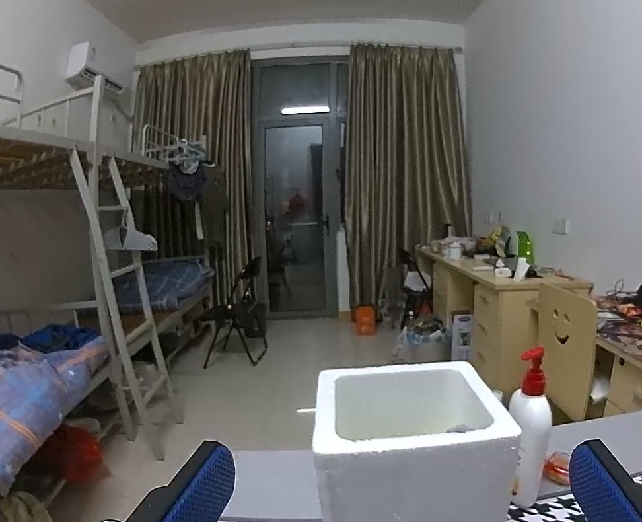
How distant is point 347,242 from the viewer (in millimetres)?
3893

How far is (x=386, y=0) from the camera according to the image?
3295 mm

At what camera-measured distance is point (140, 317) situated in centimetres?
259.6

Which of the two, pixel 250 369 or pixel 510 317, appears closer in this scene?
pixel 510 317

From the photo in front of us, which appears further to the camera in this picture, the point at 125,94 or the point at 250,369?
the point at 125,94

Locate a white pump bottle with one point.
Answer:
(530,433)

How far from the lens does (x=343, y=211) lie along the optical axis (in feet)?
13.070

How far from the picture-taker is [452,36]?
3.663m

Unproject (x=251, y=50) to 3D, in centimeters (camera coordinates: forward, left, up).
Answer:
(375.1, 79.4, 215.8)

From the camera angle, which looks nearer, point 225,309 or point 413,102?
point 225,309

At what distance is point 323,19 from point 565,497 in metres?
4.372

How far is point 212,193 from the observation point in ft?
11.591

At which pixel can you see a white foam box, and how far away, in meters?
(418,460), 0.291 meters

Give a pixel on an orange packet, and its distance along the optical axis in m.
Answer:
[557, 466], 0.413 m

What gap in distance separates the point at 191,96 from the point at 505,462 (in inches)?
165.11

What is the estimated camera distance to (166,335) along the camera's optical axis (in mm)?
3095

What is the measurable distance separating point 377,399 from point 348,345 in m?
2.825

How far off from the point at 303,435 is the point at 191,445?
0.587 metres

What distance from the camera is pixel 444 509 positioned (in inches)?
11.75

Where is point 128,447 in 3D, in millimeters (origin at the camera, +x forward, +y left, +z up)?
(1813, 1061, -906)
